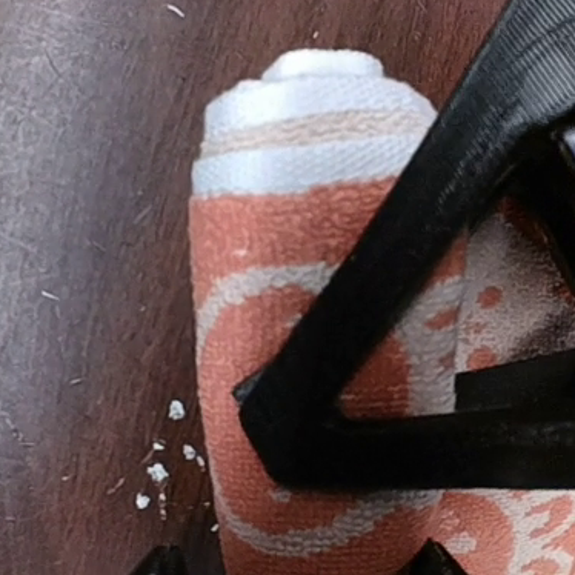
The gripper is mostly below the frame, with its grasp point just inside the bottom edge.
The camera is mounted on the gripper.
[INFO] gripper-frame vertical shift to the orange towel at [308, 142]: up 0.08 m
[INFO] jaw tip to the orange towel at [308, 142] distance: 0.08 m
